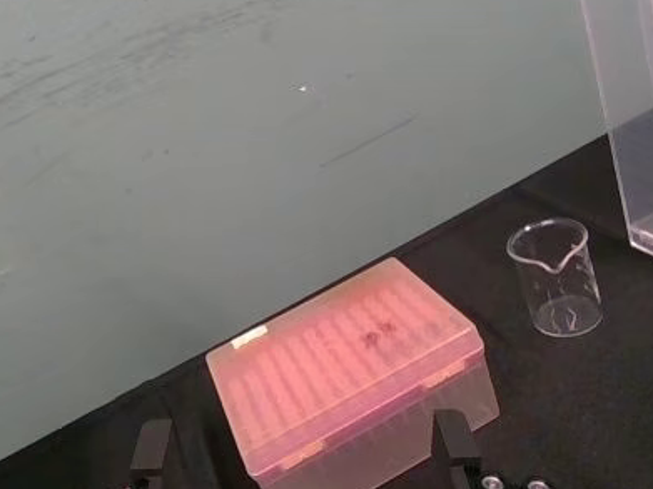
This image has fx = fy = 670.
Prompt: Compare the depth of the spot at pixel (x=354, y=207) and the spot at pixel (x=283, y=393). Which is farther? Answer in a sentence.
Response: Between the spot at pixel (x=354, y=207) and the spot at pixel (x=283, y=393), the object deeper in the scene is the spot at pixel (x=354, y=207).

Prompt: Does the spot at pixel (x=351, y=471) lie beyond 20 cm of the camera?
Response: Yes.

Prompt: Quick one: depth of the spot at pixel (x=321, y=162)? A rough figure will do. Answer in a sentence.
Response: Looking through the camera, the spot at pixel (x=321, y=162) is about 69 cm away.

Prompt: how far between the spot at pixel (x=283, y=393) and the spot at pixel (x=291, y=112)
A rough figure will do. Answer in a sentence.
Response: A string stretched from the spot at pixel (x=283, y=393) to the spot at pixel (x=291, y=112) would measure 40 cm.

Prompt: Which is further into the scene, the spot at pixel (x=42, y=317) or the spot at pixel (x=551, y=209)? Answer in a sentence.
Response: Depth comparison of the spot at pixel (x=42, y=317) and the spot at pixel (x=551, y=209): the farther is the spot at pixel (x=42, y=317).

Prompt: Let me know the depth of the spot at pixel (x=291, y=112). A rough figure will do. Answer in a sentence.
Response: The distance from the camera to the spot at pixel (x=291, y=112) is 66 cm.

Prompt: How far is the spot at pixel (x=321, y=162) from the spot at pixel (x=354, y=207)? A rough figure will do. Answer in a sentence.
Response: The real-world distance between the spot at pixel (x=321, y=162) and the spot at pixel (x=354, y=207) is approximately 7 cm.

